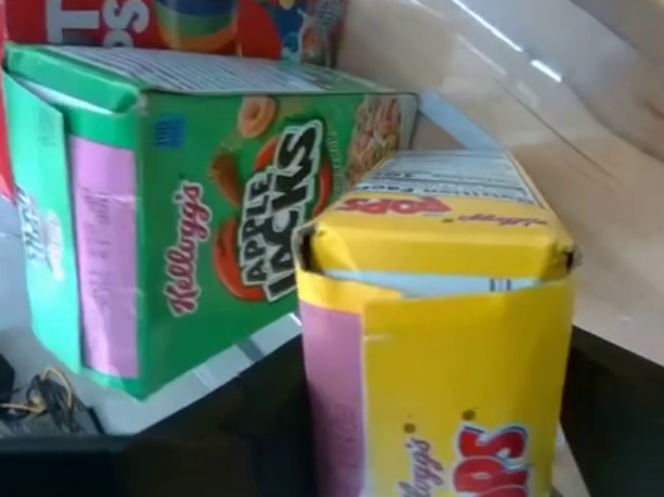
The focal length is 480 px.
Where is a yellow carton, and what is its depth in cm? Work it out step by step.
Location: (433, 375)
Edge pixels: (301, 313), (572, 313)
Span in pixels = 572 - 301 = 271 px
Real span ≈ 3.9 cm
Distance from the camera = focal length · real span / span in pixels = 480 · 3.9 / 271 = 6.9 cm
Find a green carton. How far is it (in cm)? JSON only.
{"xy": [160, 217], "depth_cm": 9.5}
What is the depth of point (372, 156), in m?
0.160
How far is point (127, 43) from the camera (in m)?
0.115
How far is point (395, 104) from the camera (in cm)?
16.7
